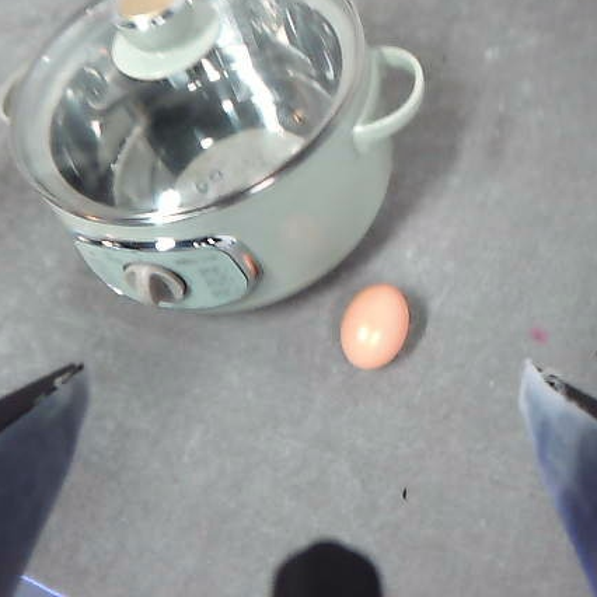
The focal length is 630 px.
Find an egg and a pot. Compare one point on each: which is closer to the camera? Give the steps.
Egg: at (374, 328), depth ~ 39.9 cm
Pot: at (227, 163), depth ~ 51.1 cm
Compare the depths: 39.9 < 51.1
Closer to the camera: egg
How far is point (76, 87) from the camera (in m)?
0.460
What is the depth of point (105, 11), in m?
0.455
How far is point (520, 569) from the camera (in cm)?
34.7
